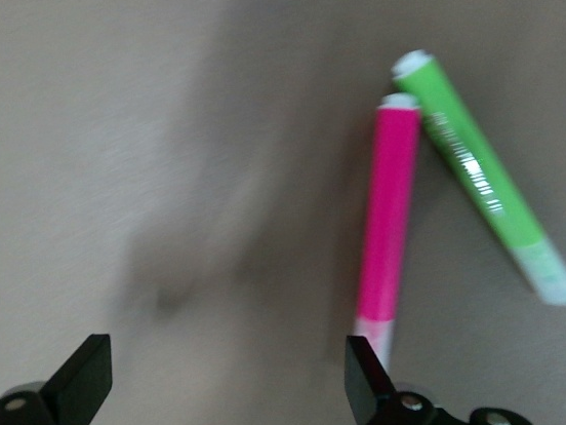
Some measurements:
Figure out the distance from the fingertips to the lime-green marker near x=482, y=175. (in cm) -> around 13 cm
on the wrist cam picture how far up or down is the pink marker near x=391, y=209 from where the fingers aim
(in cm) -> up by 6 cm
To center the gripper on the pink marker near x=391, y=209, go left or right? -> right
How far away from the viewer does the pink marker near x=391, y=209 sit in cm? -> around 17 cm
